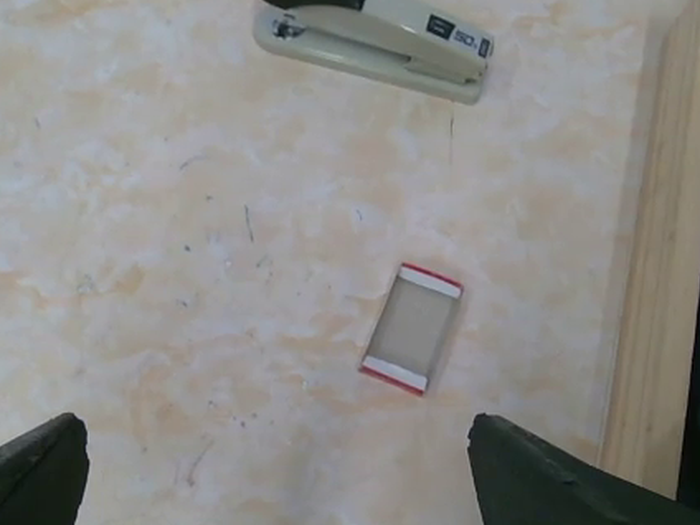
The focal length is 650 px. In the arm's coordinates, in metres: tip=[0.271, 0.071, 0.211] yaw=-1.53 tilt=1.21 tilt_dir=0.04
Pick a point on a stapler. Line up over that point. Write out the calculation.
Stapler: pixel (329, 18)
Going straight down, the gripper lands at: (288, 504)
Offset right in the image ≈ 0.023 m
Offset up in the image ≈ 0.278 m
Image right, in the arm's axes = (cos(yaw), sin(yaw)) = (cos(-1.53), sin(-1.53)) = (0.041, -0.999)
Image up, in the arm's axes = (-sin(yaw), cos(yaw)) = (0.999, 0.041)
Move = offset right · image right + offset up · image up = 0.023 · (0.041, -0.999) + 0.278 · (0.999, 0.041) = (0.279, -0.012) m
New position = tip + move = (0.271, 0.071) + (0.279, -0.012) = (0.550, 0.059) m
Length of the move = √(0.279² + (-0.012)²) = 0.279 m
Lined up to begin with (within 0.02 m)? 0.279 ≥ 0.02, so no
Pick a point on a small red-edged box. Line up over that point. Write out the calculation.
Small red-edged box: pixel (410, 334)
Going straight down, the gripper lands at: (288, 504)
Offset right in the image ≈ 0.068 m
Offset up in the image ≈ 0.093 m
Image right, in the arm's axes = (cos(yaw), sin(yaw)) = (cos(-1.53), sin(-1.53)) = (0.041, -0.999)
Image up, in the arm's axes = (-sin(yaw), cos(yaw)) = (0.999, 0.041)
Move = offset right · image right + offset up · image up = 0.068 · (0.041, -0.999) + 0.093 · (0.999, 0.041) = (0.096, -0.064) m
New position = tip + move = (0.271, 0.071) + (0.096, -0.064) = (0.367, 0.007) m
Length of the move = √(0.096² + (-0.064)²) = 0.115 m
Lined up to begin with (within 0.02 m)? 0.115 ≥ 0.02, so no
